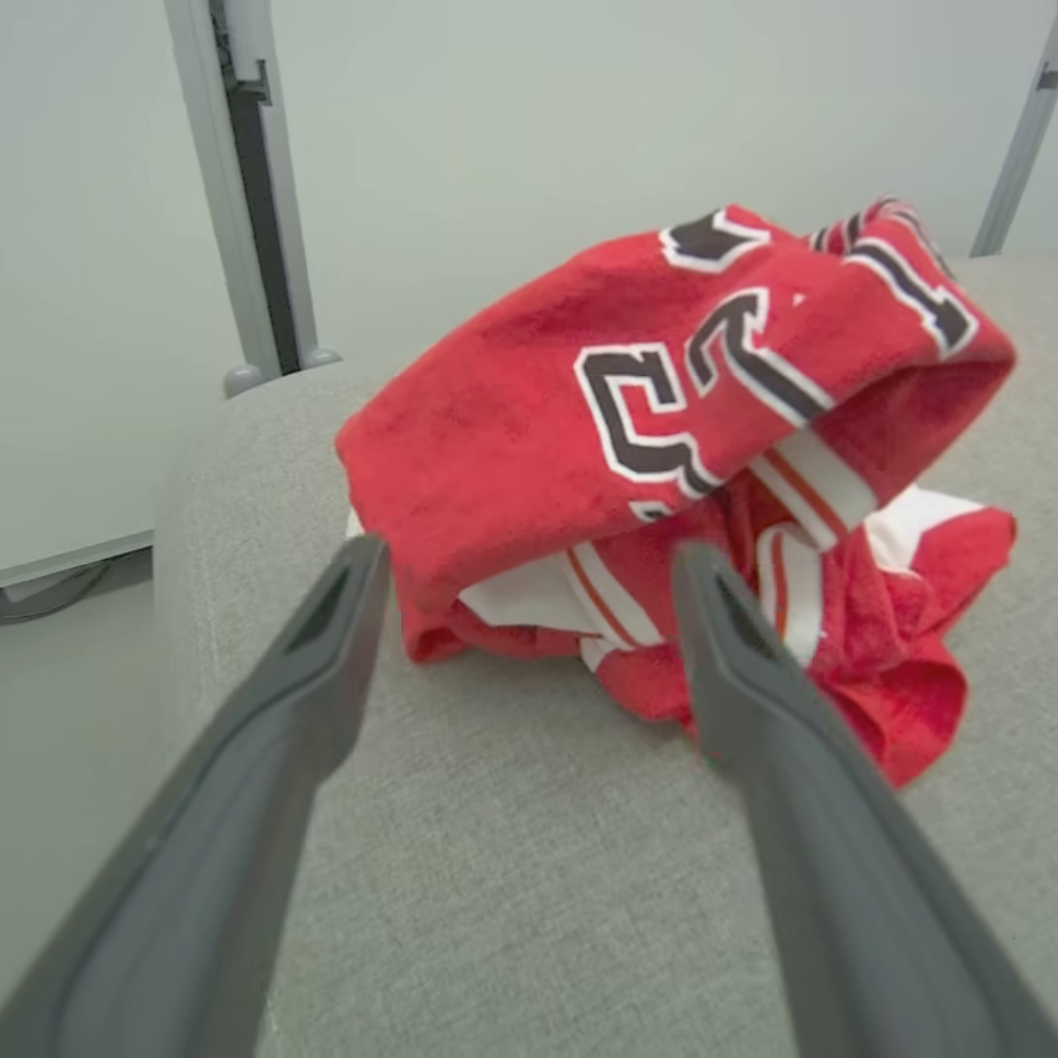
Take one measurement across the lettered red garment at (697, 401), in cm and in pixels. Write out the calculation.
Physical size ≈ 14.1 cm
Opposite edges: (620, 701), (746, 212)
Size in the image = √((746 - 620)² + (701 - 212)²) = 505 px
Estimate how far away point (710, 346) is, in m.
0.154
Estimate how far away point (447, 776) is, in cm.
22.7
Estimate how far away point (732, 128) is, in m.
0.810
